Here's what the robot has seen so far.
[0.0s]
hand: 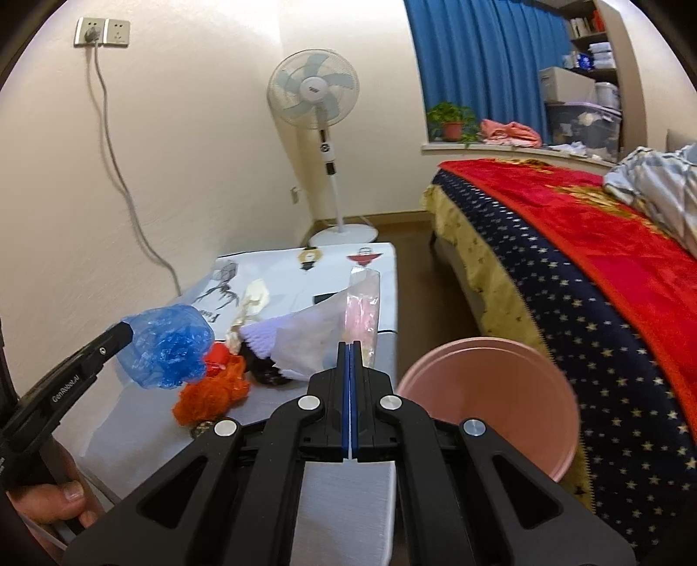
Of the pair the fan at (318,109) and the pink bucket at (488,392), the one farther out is the fan.
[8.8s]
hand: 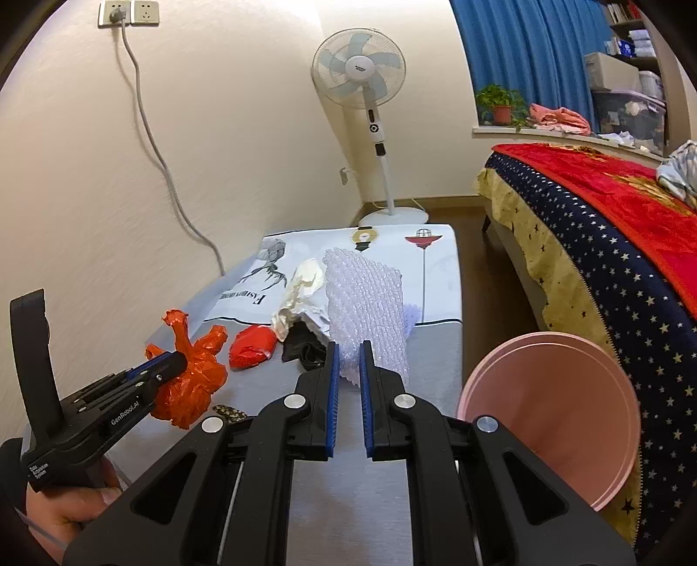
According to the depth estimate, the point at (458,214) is 1.468 metres from the camera.
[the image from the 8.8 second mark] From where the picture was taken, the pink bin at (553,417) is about 0.294 metres away.
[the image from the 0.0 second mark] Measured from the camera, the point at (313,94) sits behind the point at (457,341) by 0.644 metres.
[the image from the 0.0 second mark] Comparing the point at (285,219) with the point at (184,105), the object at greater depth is the point at (285,219).
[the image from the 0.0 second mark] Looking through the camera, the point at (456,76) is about 1.548 metres away.
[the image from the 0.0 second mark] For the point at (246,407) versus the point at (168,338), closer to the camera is the point at (168,338).
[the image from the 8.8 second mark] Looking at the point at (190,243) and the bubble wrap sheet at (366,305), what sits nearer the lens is the bubble wrap sheet at (366,305).
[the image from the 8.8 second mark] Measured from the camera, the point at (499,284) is 0.934 metres away.
